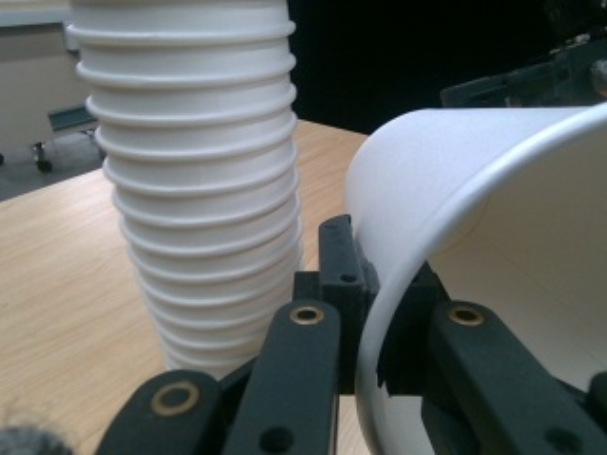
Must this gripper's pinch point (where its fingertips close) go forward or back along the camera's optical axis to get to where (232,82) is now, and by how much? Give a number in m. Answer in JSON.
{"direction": "forward", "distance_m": 0.036}

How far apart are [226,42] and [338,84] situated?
134.5 cm

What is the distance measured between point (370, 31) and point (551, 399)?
1.349 meters

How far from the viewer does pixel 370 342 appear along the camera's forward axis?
0.248ft

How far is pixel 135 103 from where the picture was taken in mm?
149

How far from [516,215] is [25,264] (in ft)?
1.257

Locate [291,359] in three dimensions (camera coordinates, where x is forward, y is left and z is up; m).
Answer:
(0.062, 0.002, -0.020)

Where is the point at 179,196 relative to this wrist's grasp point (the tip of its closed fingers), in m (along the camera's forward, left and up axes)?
(0.049, 0.062, 0.020)

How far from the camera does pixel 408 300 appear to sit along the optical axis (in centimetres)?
7.9

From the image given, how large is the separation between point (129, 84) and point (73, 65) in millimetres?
1520

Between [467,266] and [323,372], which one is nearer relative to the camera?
[323,372]

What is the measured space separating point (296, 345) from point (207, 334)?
15.0 centimetres

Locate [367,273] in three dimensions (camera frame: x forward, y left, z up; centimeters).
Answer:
(8.7, -1.3, -1.0)

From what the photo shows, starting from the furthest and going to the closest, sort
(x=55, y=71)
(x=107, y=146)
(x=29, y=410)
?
(x=55, y=71)
(x=29, y=410)
(x=107, y=146)

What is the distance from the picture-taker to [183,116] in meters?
0.148

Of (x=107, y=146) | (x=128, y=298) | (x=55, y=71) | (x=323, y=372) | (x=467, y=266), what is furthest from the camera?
(x=55, y=71)

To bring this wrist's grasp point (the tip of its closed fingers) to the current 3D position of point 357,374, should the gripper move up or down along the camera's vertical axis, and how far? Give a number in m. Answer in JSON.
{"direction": "down", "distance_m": 0.021}

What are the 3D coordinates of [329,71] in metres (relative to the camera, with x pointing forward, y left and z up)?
(1.412, -0.089, 0.538)

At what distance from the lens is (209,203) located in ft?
0.549

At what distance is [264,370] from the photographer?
60mm

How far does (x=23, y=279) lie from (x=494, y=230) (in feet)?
1.169

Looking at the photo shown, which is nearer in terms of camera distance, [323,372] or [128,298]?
[323,372]

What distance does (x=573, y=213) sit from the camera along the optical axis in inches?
5.67

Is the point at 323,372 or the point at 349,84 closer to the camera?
the point at 323,372

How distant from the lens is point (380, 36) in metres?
1.228

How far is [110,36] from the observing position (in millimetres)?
139

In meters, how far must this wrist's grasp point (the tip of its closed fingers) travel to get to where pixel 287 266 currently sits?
0.098
